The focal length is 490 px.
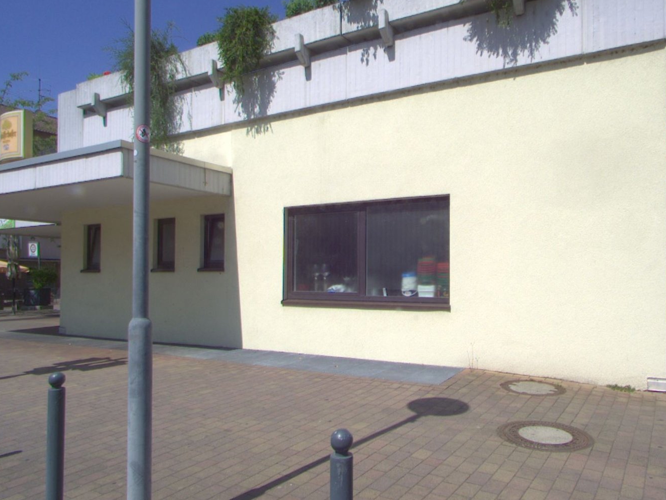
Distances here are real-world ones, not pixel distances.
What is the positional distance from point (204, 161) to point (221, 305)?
257cm

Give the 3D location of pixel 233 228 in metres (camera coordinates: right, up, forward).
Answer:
(-1.74, 0.36, 9.05)

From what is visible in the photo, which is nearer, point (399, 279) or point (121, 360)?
point (399, 279)

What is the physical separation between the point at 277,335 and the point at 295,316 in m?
0.50

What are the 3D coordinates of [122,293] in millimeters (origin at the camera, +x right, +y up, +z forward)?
(-4300, -867, 10660)

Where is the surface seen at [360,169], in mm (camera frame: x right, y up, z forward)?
(435, 1190, 7598)

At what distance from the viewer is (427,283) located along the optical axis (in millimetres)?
7103

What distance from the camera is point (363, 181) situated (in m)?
7.59

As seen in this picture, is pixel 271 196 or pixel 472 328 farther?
pixel 271 196

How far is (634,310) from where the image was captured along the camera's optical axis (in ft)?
17.9

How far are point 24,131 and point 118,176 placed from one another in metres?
2.82

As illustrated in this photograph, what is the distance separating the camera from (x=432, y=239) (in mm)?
7006

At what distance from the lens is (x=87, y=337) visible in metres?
10.8

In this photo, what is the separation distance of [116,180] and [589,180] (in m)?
6.86

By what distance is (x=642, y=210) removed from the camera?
547 centimetres

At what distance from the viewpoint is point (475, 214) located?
6.55m

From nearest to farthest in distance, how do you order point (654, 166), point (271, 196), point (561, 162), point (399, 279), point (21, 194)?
point (654, 166), point (561, 162), point (399, 279), point (271, 196), point (21, 194)

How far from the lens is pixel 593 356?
5.66 m

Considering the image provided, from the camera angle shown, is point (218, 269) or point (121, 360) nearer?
point (121, 360)

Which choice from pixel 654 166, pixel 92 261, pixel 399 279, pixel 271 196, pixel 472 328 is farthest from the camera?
pixel 92 261

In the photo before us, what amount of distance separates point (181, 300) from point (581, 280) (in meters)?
7.13

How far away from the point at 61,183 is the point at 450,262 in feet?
20.1

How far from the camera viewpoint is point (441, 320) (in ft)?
22.2
